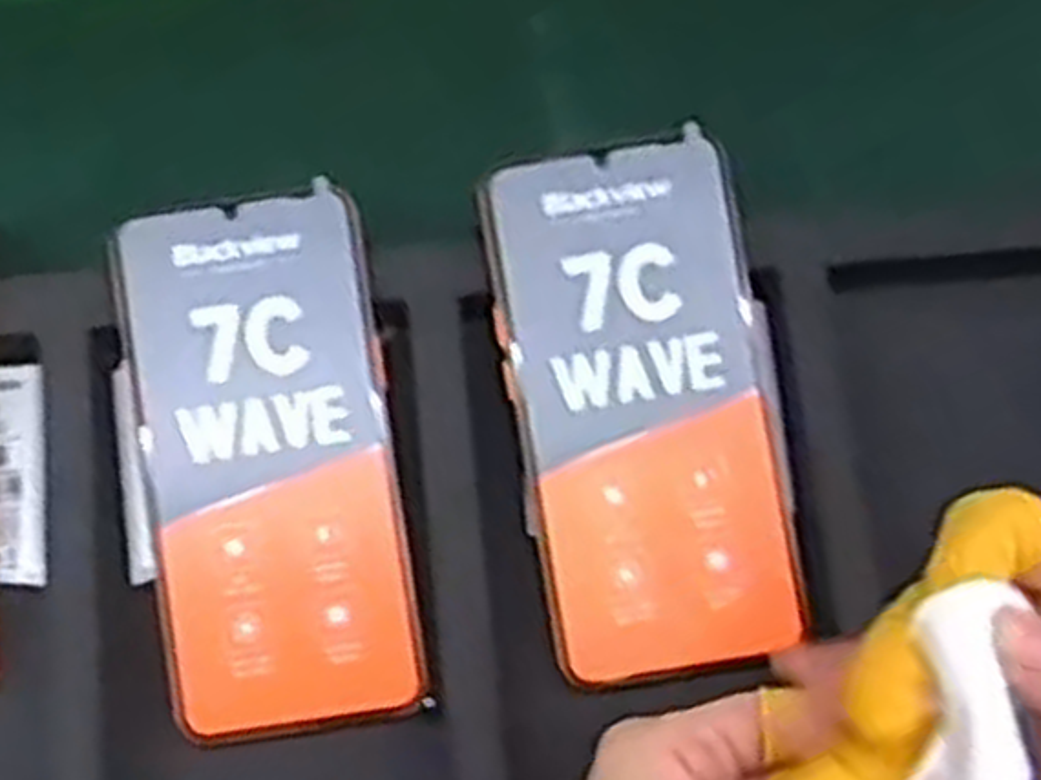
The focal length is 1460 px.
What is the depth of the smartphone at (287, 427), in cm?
44.8
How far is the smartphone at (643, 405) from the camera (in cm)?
44.8
